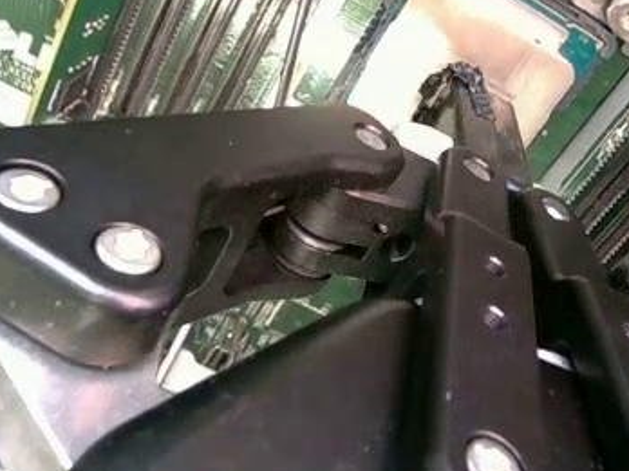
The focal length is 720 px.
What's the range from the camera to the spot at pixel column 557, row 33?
The spot at pixel column 557, row 33 appears at a camera distance of 15.3 centimeters.
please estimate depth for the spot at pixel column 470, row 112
The range from the camera to the spot at pixel column 470, row 112 is 14.8 centimeters.
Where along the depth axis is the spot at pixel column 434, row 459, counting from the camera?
The depth at the spot at pixel column 434, row 459 is 6.3 centimeters.
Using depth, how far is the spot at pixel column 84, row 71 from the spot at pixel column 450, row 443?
The distance of the spot at pixel column 84, row 71 from the spot at pixel column 450, row 443 is about 13.7 centimeters.
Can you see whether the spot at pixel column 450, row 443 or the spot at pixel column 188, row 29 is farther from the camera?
Of the spot at pixel column 450, row 443 and the spot at pixel column 188, row 29, the one farther from the camera is the spot at pixel column 188, row 29.
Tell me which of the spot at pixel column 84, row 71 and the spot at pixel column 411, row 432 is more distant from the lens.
Looking at the spot at pixel column 84, row 71 and the spot at pixel column 411, row 432, the one further back is the spot at pixel column 84, row 71.
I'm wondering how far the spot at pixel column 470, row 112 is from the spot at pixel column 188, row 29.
The straight-line distance between the spot at pixel column 188, row 29 and the spot at pixel column 470, row 112 is 7.1 centimeters.
